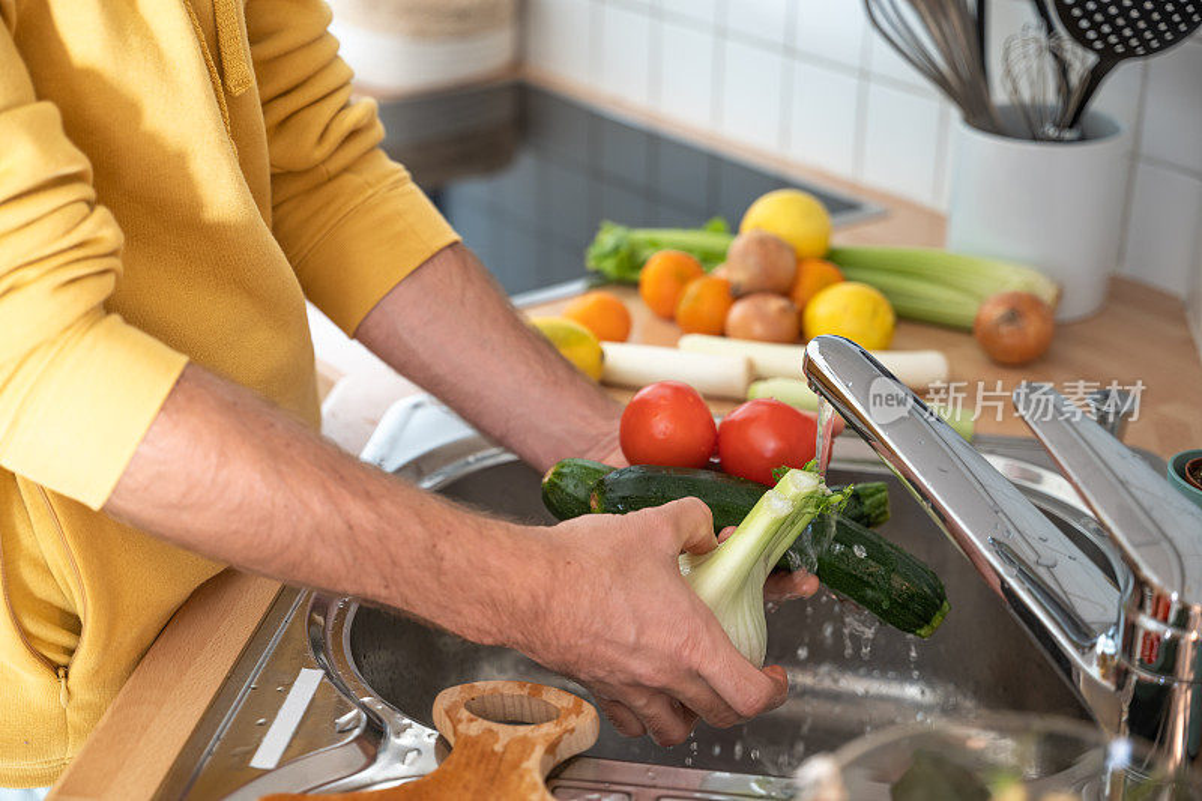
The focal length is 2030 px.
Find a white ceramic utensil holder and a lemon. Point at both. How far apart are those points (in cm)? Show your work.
White ceramic utensil holder: at (1044, 205), depth ≈ 146.7 cm
Lemon: at (792, 221), depth ≈ 153.0 cm
Offset in the image plane ≈ 17.7 cm
Depth offset = 153.0 - 146.7 = 6.3 cm
Straight-line distance = √(offset in the image plane² + depth offset²) = √(17.7² + 6.3²) = 18.8 cm
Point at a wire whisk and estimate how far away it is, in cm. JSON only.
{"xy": [1044, 80], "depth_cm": 151.4}
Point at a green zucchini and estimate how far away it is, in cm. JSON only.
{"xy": [735, 498], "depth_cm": 118.9}
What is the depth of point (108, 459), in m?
0.967
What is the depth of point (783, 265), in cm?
148.1
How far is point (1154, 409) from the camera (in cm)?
137.4
